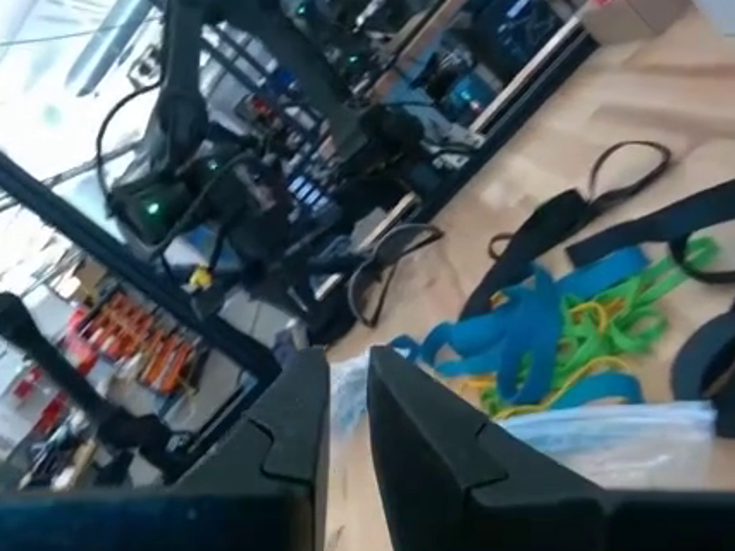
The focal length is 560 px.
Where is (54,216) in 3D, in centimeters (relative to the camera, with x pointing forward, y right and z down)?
(71.9, -42.6, -8.1)

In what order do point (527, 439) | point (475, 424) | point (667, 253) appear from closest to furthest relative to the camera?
point (475, 424) < point (527, 439) < point (667, 253)

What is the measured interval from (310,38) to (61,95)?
412.5 cm

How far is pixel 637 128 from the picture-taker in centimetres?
48.9

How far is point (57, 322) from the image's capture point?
4.195 metres

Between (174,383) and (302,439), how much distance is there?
15.656ft

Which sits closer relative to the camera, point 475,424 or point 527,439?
point 475,424

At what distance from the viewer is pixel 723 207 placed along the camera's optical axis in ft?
1.003

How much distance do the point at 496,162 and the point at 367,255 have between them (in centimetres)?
19.8

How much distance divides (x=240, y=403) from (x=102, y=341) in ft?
12.875

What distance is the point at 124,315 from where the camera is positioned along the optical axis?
4.404m

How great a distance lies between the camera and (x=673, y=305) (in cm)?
32.9

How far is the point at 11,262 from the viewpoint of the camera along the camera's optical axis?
419.8 cm

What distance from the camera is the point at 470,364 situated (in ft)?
1.387

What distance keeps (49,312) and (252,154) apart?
14.351 ft

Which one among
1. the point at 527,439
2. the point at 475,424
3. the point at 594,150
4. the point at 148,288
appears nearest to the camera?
the point at 475,424

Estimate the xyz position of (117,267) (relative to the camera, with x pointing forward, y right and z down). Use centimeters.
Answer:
(74.0, -34.4, -1.1)

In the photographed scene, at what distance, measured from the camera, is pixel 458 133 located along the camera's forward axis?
782 mm

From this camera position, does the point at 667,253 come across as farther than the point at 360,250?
No

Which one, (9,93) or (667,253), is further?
(9,93)

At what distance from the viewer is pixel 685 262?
1.092 ft

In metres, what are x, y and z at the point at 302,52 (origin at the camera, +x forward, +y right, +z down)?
(0.684, -0.082, -0.274)

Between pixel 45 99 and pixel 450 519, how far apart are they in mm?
4773
